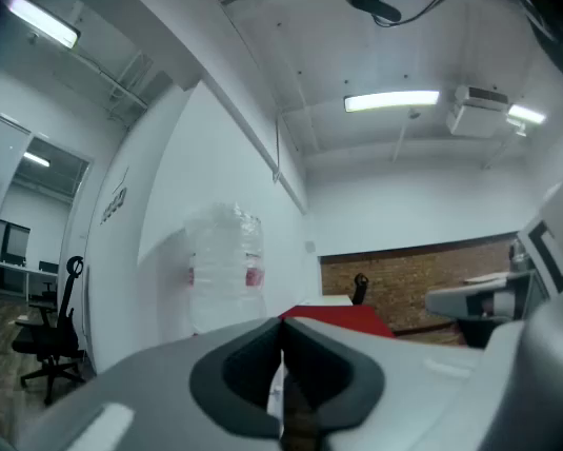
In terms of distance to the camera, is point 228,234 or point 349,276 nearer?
point 228,234

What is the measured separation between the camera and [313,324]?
0.293ft

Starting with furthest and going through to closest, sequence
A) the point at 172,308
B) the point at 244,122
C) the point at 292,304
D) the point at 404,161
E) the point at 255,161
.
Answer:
the point at 404,161, the point at 292,304, the point at 255,161, the point at 244,122, the point at 172,308

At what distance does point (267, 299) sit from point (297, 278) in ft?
2.579

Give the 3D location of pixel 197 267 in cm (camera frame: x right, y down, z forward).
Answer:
(-23.7, 11.5, 40.2)

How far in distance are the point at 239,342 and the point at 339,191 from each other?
2809mm

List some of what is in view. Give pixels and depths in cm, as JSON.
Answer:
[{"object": "bottle", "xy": [222, 266], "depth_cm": 40.8}]

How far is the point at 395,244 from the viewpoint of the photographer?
2107 millimetres

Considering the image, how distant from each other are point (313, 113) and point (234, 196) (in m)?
1.822

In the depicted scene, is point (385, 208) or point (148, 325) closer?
point (148, 325)

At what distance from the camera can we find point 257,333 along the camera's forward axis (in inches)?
3.03

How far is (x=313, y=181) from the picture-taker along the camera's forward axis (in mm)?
2821

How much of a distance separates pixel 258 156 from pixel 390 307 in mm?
2691

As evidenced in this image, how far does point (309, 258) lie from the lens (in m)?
2.409

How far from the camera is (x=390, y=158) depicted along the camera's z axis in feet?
8.078

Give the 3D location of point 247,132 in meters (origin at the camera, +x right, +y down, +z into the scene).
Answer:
(-0.244, -0.695, 1.081)

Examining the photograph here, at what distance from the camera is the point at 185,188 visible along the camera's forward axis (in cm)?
56.5

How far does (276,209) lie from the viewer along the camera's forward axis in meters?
1.449
